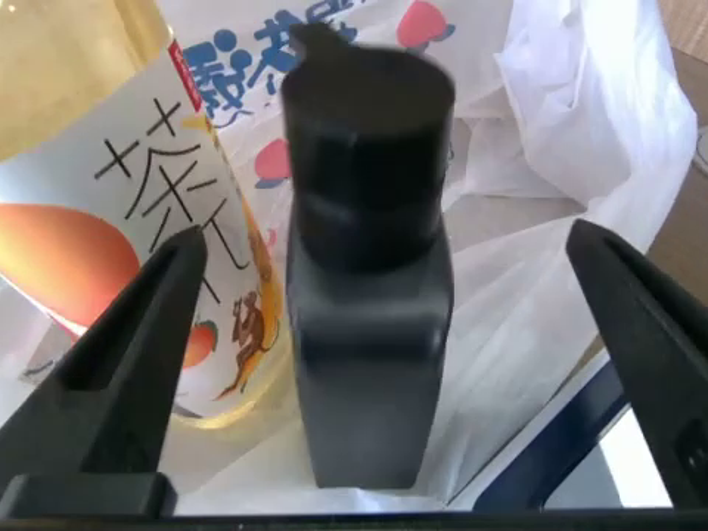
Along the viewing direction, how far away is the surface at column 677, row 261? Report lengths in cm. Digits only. 22.0
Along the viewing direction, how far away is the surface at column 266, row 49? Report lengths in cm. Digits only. 20.9
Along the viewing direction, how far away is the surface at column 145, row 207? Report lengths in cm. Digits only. 11.5
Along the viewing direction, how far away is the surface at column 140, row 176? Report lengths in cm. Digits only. 11.1
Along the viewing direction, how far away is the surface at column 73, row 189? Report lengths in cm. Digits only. 10.3
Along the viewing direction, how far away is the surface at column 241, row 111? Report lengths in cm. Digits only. 22.7
